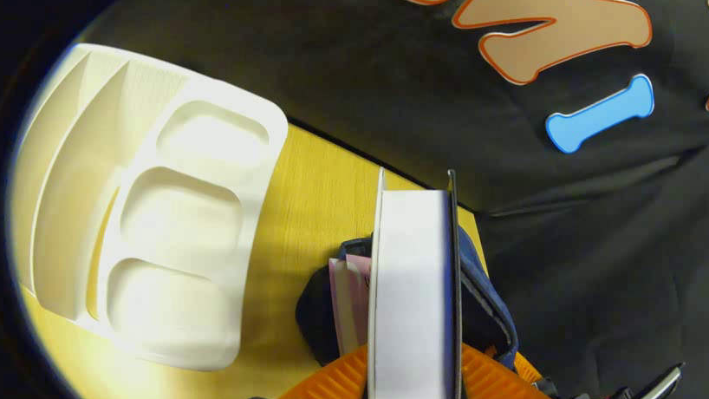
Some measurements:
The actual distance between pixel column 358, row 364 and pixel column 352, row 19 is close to 316mm.
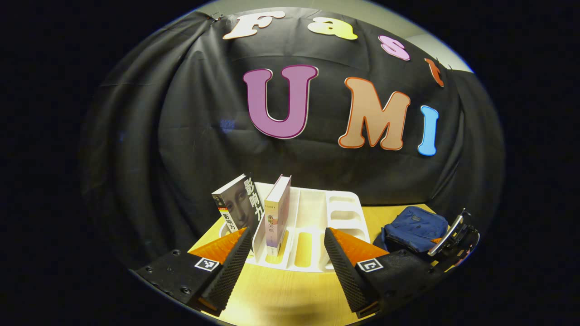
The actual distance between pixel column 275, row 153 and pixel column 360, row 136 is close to 332mm.
